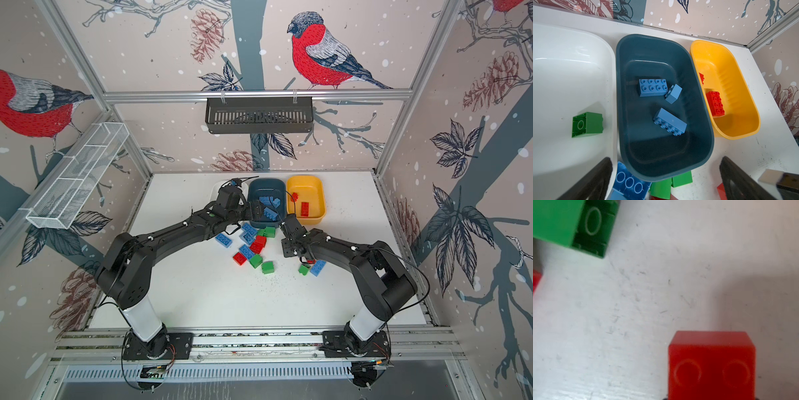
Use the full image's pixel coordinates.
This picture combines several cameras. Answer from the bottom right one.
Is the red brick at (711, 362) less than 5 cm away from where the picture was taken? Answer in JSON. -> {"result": false}
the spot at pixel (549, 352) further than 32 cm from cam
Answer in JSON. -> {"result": false}
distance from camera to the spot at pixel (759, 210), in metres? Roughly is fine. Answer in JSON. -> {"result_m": 0.11}
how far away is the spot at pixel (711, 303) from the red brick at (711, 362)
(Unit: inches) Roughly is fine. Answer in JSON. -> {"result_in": 2}
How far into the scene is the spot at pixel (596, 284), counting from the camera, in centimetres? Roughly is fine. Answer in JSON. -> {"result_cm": 13}
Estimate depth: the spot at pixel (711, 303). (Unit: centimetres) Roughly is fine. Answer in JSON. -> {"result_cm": 12}
